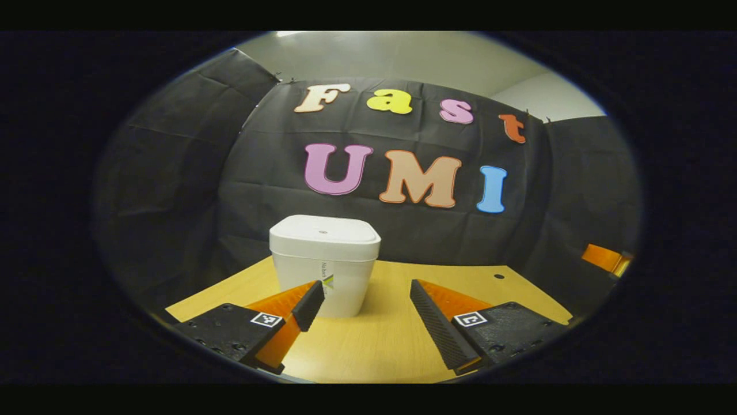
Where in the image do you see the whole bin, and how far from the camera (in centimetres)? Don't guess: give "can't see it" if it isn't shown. (322, 271), 32.9 centimetres
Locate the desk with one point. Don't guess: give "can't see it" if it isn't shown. (397, 340)
